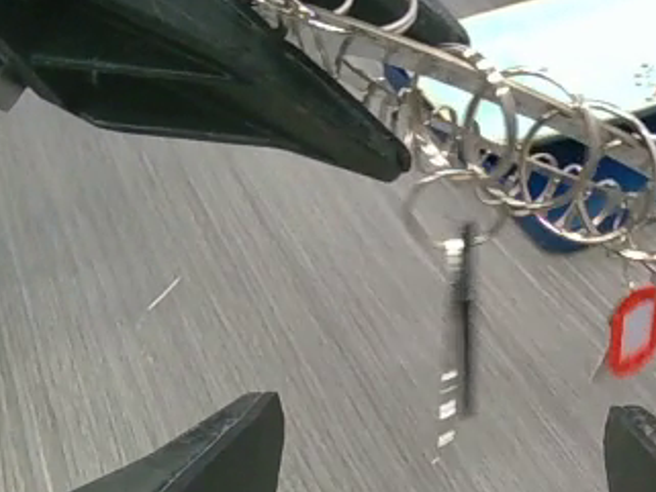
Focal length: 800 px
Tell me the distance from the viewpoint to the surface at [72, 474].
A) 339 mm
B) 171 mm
A
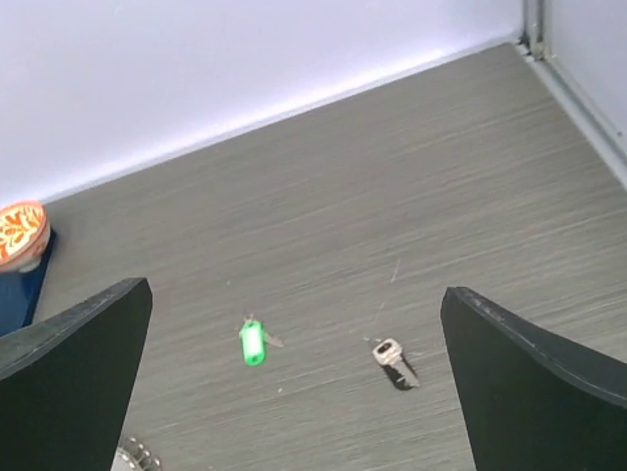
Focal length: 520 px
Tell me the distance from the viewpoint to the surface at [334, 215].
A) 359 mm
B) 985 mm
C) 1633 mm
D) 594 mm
D
